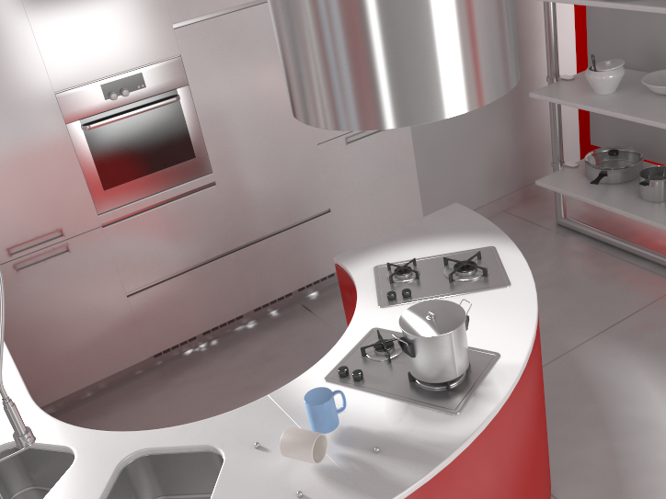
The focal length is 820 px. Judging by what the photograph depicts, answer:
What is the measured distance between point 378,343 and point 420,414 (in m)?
0.34

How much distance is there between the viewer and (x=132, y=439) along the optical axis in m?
2.37

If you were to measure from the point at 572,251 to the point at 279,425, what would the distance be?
110 inches

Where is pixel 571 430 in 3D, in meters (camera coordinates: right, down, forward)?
(0.98, 0.75, 3.32)

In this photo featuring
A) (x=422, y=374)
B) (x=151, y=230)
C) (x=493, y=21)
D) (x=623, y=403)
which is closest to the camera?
(x=493, y=21)

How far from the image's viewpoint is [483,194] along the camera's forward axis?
5.09 meters

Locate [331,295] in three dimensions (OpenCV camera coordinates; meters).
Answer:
(-0.01, 0.26, 4.65)

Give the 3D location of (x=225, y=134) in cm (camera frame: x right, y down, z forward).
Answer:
(-53, -57, 407)

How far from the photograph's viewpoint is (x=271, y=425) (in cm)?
231

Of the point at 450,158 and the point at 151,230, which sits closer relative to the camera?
the point at 151,230

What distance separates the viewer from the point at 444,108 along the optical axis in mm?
2003

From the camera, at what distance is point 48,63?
355cm

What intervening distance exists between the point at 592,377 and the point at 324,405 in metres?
1.86

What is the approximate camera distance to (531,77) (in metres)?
4.99

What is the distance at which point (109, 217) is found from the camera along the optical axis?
12.8ft

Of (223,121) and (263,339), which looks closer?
(223,121)

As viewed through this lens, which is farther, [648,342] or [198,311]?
[198,311]

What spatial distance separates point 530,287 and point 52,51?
2.26 m

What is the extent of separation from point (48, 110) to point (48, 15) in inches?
15.8

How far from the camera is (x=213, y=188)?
413cm

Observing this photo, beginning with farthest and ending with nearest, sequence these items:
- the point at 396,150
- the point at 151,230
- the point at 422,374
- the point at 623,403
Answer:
1. the point at 396,150
2. the point at 151,230
3. the point at 623,403
4. the point at 422,374

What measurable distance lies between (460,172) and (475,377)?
276 cm

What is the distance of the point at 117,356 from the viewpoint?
4149 mm
